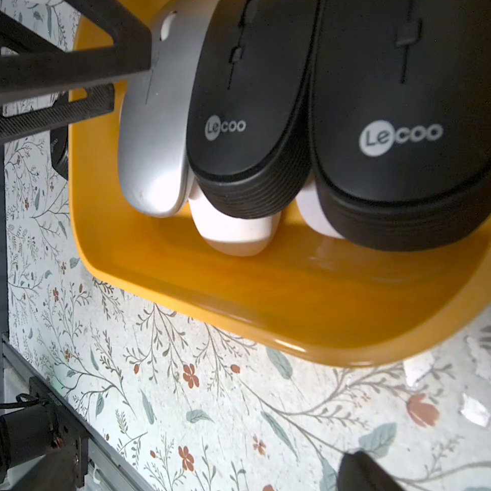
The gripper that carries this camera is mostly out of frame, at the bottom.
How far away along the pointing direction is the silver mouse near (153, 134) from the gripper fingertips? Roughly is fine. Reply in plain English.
12 cm from the fingertips.
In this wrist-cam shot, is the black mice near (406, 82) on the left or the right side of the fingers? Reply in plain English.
The answer is right.
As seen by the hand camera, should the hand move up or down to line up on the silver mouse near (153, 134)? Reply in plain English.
It has to go up to point at the silver mouse near (153, 134).
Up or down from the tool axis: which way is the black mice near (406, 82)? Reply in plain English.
In the end effector's frame, the vertical direction toward the black mice near (406, 82) is up.
